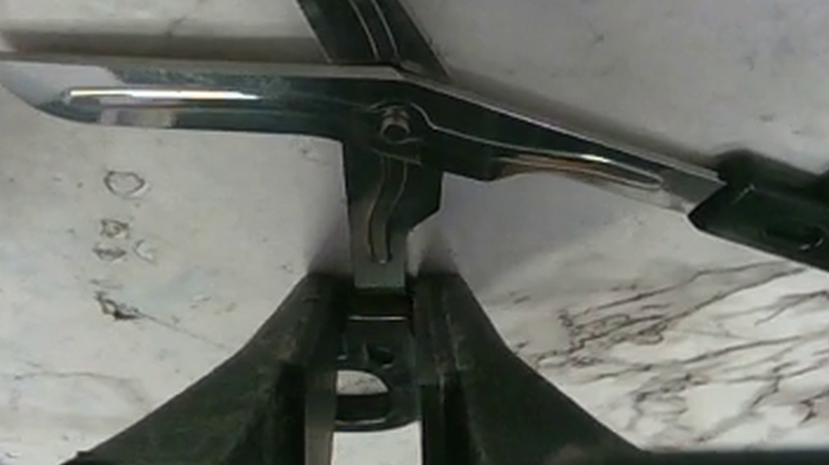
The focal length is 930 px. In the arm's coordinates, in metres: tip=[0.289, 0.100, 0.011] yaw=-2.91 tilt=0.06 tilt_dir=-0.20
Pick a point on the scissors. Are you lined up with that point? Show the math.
Scissors: pixel (381, 97)
Spot straight below the gripper: (377, 286)
Error right in the picture ~ 0.002 m
Error up in the picture ~ 0.047 m
Picture right, in the arm's axes = (cos(yaw), sin(yaw)) = (cos(-2.91), sin(-2.91)) = (-0.973, -0.230)
Picture up, in the arm's axes = (-sin(yaw), cos(yaw)) = (0.230, -0.973)
Move = error right * picture right + error up * picture up = 0.002 * (-0.973, -0.230) + 0.047 * (0.230, -0.973) = (0.009, -0.046) m
New position = tip + move = (0.289, 0.100) + (0.009, -0.046) = (0.298, 0.054) m
Distance to move = sqrt(0.009**2 + (-0.046)**2) = 0.047 m
Lined up (within 0.02 m)? 0.047 >= 0.02, so no
